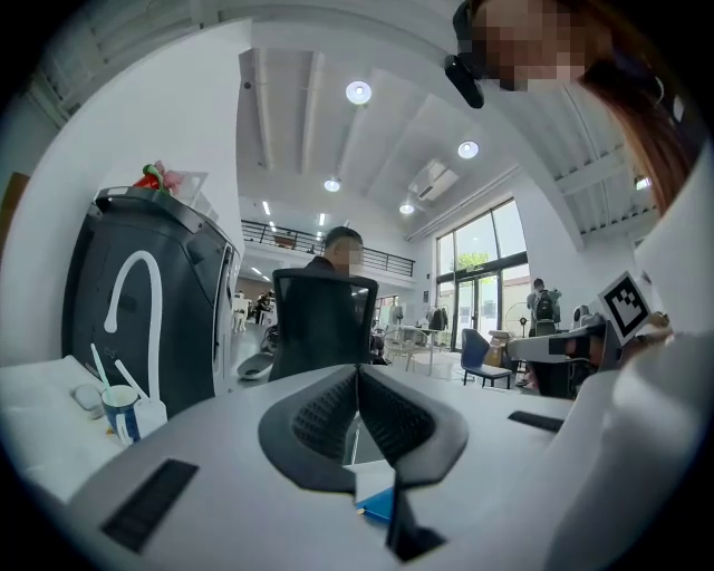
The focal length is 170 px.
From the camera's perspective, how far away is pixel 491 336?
3.594 metres

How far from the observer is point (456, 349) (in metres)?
4.699

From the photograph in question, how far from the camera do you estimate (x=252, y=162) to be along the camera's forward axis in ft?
15.794

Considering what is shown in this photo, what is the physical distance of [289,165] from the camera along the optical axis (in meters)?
5.243

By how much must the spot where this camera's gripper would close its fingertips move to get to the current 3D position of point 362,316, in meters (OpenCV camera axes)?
(0.020, 0.088, 0.598)

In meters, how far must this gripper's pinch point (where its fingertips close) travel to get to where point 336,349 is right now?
0.703

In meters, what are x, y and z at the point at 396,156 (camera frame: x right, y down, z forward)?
(1.268, -3.898, 4.434)

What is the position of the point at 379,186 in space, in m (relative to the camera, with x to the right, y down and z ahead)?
(0.898, -3.542, 5.704)

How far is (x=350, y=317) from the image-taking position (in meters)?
0.716

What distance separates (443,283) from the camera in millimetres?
5774

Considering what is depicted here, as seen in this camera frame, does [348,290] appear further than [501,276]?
No

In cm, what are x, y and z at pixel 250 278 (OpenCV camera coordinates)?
(-377.0, -16.8, 552.5)

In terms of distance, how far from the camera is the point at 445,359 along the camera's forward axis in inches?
143.03

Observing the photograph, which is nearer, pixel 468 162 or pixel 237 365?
pixel 237 365

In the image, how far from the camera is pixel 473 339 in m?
1.603

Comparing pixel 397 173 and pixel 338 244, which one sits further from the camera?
pixel 397 173

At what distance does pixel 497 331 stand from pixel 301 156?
7874 millimetres

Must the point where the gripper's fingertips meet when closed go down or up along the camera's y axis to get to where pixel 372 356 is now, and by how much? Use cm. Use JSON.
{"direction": "down", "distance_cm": 29.9}

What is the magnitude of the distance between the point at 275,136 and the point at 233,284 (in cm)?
593.5

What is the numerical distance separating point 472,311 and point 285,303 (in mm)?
5498

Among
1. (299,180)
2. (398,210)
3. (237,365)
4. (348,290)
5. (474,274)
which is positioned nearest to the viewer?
(348,290)

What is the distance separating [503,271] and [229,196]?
652.0 centimetres

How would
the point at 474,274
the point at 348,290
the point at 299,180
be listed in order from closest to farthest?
the point at 348,290, the point at 474,274, the point at 299,180

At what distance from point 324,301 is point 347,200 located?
6372 millimetres

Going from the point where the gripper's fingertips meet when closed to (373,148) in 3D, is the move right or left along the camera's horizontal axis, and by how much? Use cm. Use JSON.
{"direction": "right", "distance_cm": 53.4}

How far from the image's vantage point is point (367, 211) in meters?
6.473

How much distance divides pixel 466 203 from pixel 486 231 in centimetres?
108.1
